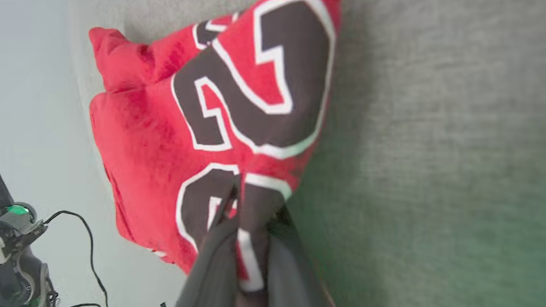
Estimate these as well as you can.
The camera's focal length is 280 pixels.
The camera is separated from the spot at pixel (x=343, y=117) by 3.7 in.
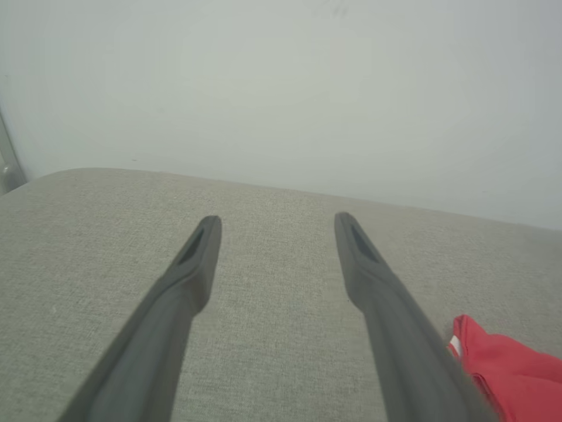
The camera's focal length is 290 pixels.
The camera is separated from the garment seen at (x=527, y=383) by 6.7 in.
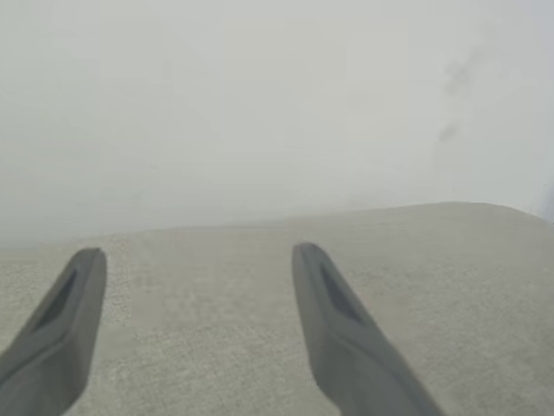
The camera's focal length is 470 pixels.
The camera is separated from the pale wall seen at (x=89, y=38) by 16.4 in.
